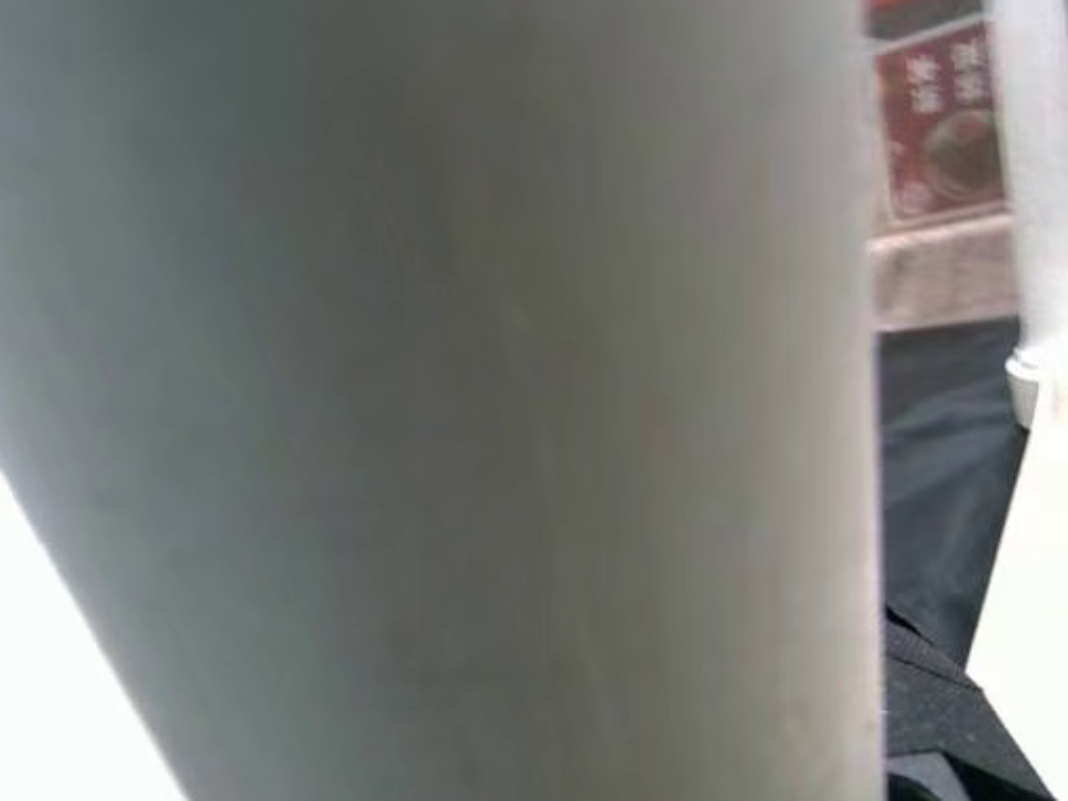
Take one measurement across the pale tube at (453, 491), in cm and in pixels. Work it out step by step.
True span ≈ 5.6 cm
Edges: (13, 491), (875, 491)
Span in the image = 875 - 13 = 862 px
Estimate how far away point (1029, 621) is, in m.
0.297
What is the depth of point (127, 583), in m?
0.052
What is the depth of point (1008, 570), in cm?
32.5
